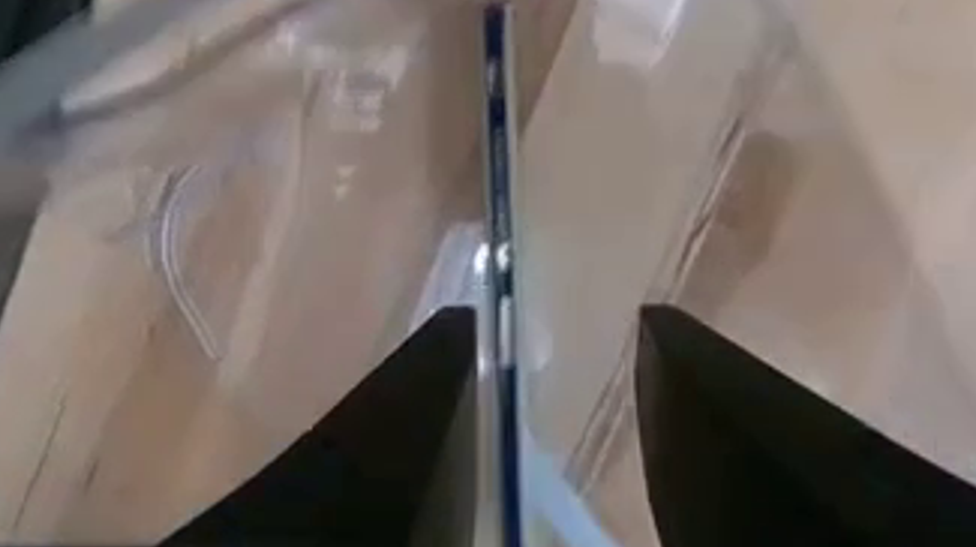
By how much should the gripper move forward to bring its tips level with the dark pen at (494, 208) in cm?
10.1 centimetres
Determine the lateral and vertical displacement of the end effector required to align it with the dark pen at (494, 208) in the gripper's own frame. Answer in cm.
Left: 0.6 centimetres, down: 2.5 centimetres
